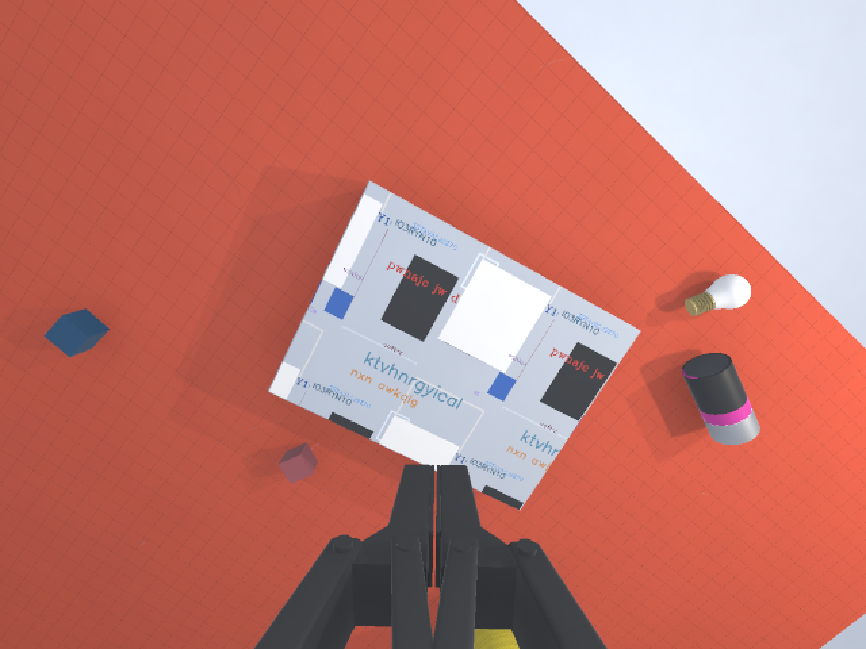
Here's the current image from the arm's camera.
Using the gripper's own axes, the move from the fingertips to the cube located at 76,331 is 25 centimetres left, 1 centimetre up and 17 centimetres forward.
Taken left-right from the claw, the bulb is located 20 centimetres right.
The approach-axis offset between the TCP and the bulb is 18 centimetres.
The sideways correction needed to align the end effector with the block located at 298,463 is 11 centimetres left.
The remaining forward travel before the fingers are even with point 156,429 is 19 centimetres.
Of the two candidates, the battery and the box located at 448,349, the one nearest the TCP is the box.
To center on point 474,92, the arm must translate right.
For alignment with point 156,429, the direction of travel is left.
